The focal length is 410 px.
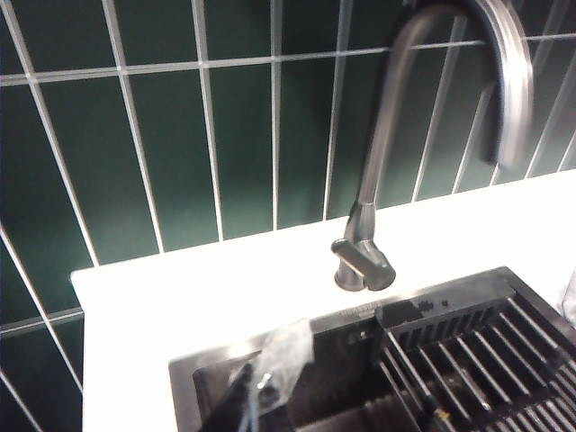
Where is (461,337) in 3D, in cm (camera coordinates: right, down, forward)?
(23.8, 17.4, 59.1)

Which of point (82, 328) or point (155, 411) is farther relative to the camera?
point (82, 328)

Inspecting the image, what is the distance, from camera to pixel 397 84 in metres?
0.406

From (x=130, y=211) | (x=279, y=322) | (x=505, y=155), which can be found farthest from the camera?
(x=279, y=322)

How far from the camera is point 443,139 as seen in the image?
0.595 meters

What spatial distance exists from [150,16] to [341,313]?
397mm

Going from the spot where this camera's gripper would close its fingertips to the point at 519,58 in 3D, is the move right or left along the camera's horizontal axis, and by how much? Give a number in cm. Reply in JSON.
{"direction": "right", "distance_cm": 14.3}

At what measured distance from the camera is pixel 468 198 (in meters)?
0.678

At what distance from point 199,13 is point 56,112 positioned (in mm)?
167

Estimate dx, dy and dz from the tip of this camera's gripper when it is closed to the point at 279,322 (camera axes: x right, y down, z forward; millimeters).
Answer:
(-12, 98, 430)

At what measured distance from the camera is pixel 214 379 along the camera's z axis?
473 millimetres

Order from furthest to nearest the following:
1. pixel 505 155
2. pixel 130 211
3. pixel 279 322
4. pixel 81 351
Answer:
pixel 81 351, pixel 279 322, pixel 130 211, pixel 505 155

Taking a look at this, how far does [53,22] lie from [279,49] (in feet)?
0.683

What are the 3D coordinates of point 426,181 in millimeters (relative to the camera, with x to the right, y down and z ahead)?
(202, -55, 634)

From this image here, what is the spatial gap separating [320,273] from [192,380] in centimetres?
22.9

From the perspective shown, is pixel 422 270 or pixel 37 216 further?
pixel 422 270

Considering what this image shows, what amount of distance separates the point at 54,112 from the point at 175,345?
0.288 meters

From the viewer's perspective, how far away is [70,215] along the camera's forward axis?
45.9cm

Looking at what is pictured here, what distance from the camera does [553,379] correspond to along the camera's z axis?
523 millimetres

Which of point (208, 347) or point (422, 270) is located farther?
point (422, 270)

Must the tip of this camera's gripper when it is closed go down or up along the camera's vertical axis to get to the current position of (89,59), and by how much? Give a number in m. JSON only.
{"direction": "up", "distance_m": 0.183}

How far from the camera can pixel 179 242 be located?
0.533m

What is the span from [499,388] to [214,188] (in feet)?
1.483

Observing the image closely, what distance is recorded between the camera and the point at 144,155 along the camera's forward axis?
17.69 inches

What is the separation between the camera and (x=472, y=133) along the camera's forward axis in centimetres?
60.9

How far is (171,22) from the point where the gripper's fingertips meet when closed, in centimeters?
37.9

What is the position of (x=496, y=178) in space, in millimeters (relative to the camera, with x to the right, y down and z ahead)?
(337, -64, 689)
